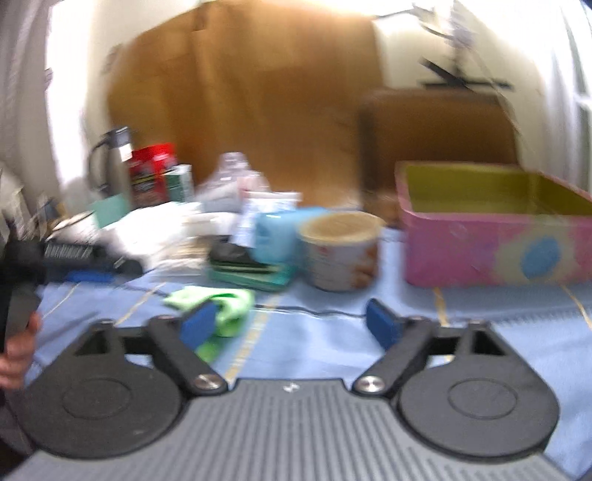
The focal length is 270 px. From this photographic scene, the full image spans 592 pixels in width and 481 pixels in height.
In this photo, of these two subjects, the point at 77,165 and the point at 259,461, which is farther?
the point at 77,165

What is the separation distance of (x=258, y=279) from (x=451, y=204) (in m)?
0.388

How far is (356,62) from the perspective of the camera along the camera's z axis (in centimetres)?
46.6

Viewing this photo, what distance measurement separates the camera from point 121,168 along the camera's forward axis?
580 mm

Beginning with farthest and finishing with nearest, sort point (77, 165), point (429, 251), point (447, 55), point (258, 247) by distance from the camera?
point (77, 165)
point (447, 55)
point (258, 247)
point (429, 251)

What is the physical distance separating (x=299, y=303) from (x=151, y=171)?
0.500 m

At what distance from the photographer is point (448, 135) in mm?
440

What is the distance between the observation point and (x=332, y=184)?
57.2 centimetres

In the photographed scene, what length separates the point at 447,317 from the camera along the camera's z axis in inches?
6.59

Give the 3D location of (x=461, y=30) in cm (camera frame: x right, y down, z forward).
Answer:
(32.5, -38.9, 33.1)

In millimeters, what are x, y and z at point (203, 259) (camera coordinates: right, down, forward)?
(-111, 31, 335)

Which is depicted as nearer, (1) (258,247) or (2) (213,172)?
(1) (258,247)

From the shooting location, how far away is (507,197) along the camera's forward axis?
1.278 feet

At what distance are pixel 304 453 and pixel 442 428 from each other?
26mm

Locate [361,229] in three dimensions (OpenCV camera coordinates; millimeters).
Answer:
(63, -5, 238)

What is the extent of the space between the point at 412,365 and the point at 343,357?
10.3 centimetres

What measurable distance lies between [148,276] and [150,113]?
0.539 metres

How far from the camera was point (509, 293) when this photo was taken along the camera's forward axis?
0.561 feet

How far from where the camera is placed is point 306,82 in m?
0.510

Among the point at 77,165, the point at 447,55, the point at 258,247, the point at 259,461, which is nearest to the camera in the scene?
the point at 259,461

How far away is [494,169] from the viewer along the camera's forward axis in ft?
1.279

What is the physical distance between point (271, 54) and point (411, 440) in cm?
63.8

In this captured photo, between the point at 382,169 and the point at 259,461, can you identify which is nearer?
the point at 259,461
